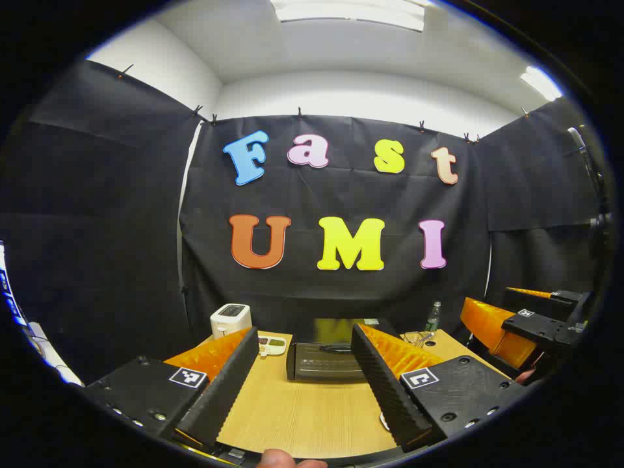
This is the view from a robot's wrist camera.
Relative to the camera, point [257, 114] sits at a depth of 1143 mm.
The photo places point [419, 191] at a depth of 973 mm.
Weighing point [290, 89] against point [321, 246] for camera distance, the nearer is point [321, 246].
